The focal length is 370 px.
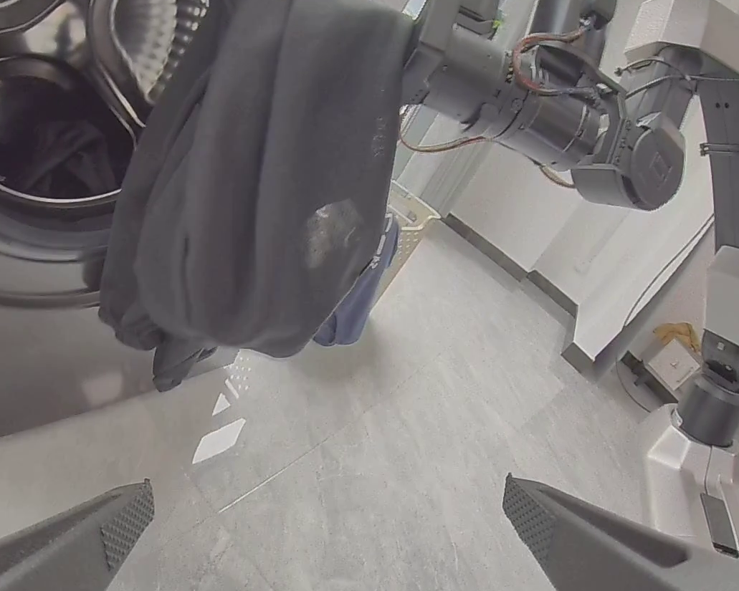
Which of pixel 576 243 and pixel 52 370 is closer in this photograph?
pixel 52 370

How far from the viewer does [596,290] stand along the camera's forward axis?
232.9 centimetres

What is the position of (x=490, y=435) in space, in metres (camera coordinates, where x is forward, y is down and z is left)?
(0.945, 0.369, -0.328)

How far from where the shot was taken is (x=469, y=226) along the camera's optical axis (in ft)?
8.337

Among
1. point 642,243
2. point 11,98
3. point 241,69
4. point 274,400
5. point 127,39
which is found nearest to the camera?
point 241,69

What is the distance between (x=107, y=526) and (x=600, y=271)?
2853mm

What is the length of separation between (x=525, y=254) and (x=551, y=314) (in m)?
0.427

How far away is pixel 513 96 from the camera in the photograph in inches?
8.07

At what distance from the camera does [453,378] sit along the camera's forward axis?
1069 mm

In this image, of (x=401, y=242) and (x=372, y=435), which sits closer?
(x=372, y=435)

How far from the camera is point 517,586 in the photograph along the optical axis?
591 millimetres

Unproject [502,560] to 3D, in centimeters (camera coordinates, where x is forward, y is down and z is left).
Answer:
(62.9, 52.1, -27.7)

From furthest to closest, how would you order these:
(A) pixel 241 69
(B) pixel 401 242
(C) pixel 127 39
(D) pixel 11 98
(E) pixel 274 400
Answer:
(B) pixel 401 242
(E) pixel 274 400
(C) pixel 127 39
(D) pixel 11 98
(A) pixel 241 69

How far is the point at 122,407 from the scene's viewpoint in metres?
0.487

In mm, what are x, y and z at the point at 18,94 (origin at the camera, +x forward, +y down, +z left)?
(333, -281, 467)

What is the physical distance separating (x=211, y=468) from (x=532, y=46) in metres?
0.622

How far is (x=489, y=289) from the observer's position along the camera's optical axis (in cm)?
197.9

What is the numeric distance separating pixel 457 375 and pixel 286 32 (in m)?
1.047

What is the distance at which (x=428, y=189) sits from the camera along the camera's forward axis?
6.620 feet

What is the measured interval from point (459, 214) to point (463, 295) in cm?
106.9

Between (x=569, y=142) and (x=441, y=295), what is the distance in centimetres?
132.4

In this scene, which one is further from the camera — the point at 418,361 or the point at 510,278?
the point at 510,278

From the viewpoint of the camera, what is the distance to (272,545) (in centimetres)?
45.8
